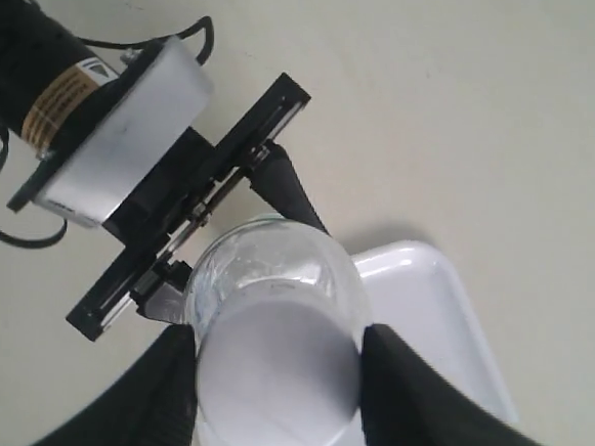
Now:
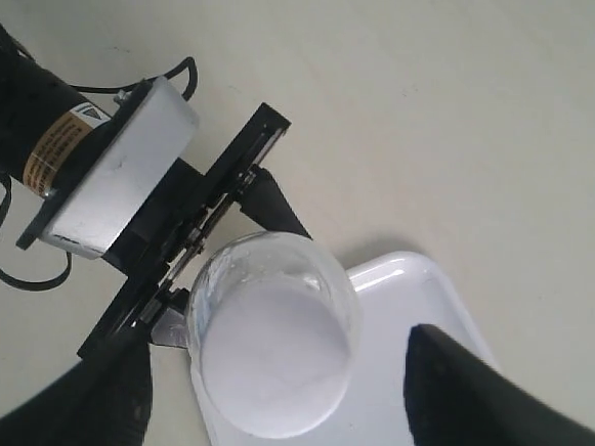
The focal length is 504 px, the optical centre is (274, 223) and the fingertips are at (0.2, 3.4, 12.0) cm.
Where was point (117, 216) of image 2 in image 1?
[118, 185]
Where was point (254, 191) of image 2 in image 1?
[266, 169]
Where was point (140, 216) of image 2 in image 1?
[144, 186]
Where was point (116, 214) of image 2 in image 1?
[117, 183]
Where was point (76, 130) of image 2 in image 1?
[81, 86]
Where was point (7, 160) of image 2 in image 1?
[6, 112]
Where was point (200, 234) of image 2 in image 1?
[205, 209]
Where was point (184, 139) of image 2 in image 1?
[196, 108]
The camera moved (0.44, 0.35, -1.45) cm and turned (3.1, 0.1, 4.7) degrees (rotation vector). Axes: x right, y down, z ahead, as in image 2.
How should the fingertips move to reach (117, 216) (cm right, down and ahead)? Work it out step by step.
Same point in image 1: (118, 185)
Lens distortion: small
With the camera's turn undone = (118, 185) rotated by (-3.1, -0.1, -4.7) degrees = (116, 225)
Parallax in y = 225 - 216 = 9 px, too small to triangulate
Depth by eye ~ 18.6 cm
Right of the camera = (x - centre x) * depth / focal length = (117 - 274) * 18.6 / 504 = -5.8 cm
Down from the camera = (y - centre y) * depth / focal length = (216 - 223) * 18.6 / 504 = -0.3 cm
Offset = (right, down, depth) - fingertips = (-5.8, -0.3, 18.6) - (0.2, 3.4, 12.0) = (-6.0, -3.7, 6.6) cm
Between the fingers? no
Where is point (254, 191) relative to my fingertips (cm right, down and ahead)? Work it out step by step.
Same point in image 1: (266, 169)
Lens distortion: small
With the camera's turn undone = (266, 169) rotated by (-3.1, -0.1, -4.7) degrees = (262, 197)
Parallax in x = 262 - 254 = 8 px, too small to triangulate
Depth by eye ~ 25.8 cm
Right of the camera = (x - centre x) * depth / focal length = (254 - 274) * 25.8 / 504 = -1.0 cm
Down from the camera = (y - centre y) * depth / focal length = (191 - 223) * 25.8 / 504 = -1.6 cm
Offset = (right, down, depth) - fingertips = (-1.0, -1.6, 25.8) - (0.2, 3.4, 12.0) = (-1.2, -5.0, 13.8) cm
Between the fingers? no
